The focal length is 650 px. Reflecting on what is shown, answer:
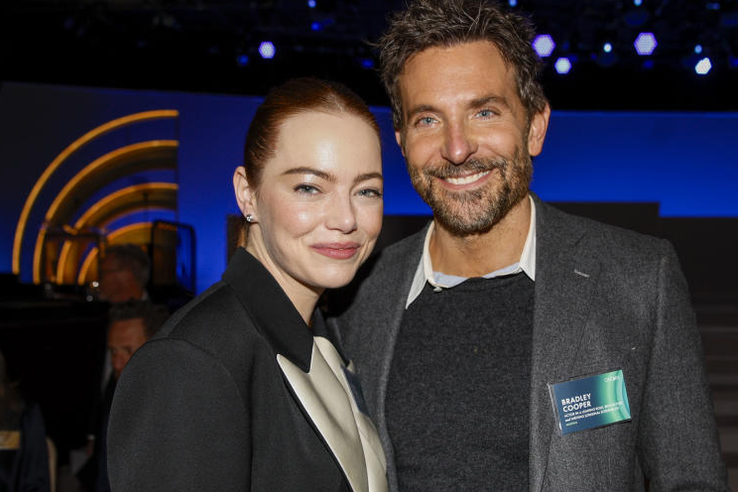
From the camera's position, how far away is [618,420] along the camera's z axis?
1.38 meters

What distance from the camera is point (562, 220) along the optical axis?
64.4 inches

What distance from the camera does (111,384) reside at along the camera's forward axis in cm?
322

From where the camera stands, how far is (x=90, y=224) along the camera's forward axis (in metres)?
13.3

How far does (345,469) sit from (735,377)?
6020mm

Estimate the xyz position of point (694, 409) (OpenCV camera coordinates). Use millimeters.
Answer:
(711, 356, 1381)

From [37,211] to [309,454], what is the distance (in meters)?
9.86

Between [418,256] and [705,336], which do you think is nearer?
[418,256]

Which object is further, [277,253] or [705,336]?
[705,336]

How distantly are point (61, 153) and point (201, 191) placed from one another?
3293 mm

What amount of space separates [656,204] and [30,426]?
215 inches

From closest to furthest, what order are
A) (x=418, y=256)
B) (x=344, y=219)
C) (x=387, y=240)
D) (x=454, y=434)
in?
(x=344, y=219) → (x=454, y=434) → (x=418, y=256) → (x=387, y=240)

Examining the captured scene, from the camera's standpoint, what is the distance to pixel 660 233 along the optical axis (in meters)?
6.28

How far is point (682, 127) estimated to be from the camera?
6.97 metres

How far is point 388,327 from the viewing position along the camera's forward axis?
1.64 meters

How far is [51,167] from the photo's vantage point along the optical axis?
9563 millimetres

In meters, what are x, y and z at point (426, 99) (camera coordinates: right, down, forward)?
(0.14, -0.36, 1.59)

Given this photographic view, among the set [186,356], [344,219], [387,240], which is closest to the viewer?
[186,356]

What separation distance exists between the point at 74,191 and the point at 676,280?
10266mm

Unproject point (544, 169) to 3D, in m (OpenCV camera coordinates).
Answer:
(1.91, -0.84, 7.05)

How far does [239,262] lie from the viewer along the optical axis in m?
1.35

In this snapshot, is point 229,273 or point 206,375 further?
point 229,273

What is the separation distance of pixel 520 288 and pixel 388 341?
0.35 meters
